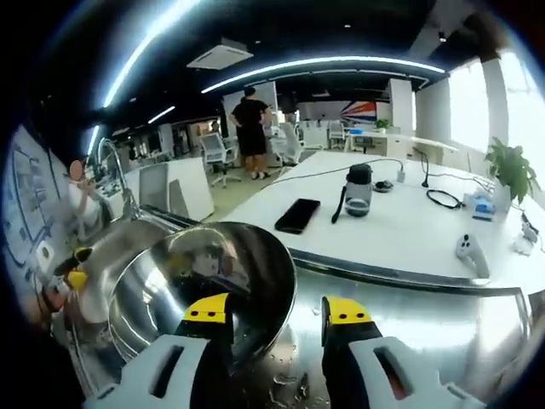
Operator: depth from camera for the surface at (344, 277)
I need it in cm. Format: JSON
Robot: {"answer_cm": 23.6}
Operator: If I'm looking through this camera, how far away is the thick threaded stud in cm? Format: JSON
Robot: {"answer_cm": null}
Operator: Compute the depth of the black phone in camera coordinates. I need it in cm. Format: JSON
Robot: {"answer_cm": 47.8}
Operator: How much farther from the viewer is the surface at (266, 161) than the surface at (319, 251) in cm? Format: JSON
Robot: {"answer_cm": 288.4}
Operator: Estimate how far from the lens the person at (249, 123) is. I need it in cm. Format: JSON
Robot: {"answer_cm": 278.2}
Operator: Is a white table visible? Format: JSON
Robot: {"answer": true}
